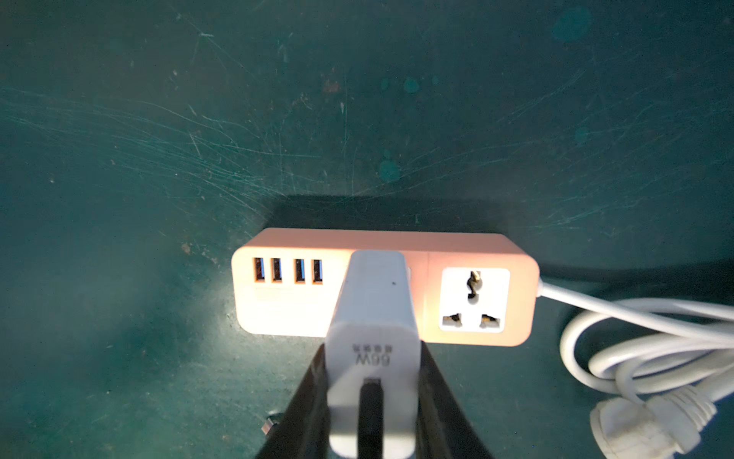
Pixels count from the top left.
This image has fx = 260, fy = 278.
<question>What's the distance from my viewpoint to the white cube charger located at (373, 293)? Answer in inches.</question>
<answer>3.4</answer>
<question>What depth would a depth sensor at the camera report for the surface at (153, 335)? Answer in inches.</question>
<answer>7.2</answer>
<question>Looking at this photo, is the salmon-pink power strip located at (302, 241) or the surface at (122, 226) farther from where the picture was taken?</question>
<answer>surface at (122, 226)</answer>
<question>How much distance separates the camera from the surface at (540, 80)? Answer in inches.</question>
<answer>5.5</answer>
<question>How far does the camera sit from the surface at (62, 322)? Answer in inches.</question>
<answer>7.3</answer>
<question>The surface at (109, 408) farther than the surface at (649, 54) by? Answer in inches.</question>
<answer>2.5</answer>
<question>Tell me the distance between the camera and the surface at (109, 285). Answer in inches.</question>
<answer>7.0</answer>
